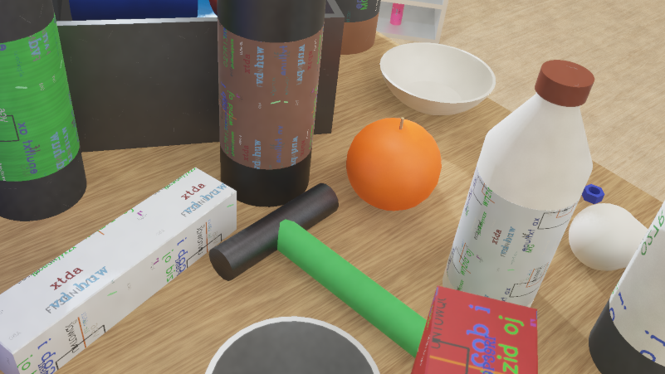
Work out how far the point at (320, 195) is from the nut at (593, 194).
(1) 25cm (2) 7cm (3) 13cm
1
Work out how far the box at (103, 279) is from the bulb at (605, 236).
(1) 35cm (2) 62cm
1
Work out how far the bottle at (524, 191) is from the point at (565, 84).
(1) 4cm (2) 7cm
2
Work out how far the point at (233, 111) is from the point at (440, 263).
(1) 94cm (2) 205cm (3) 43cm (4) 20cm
4
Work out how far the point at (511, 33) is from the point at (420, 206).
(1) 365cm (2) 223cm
2
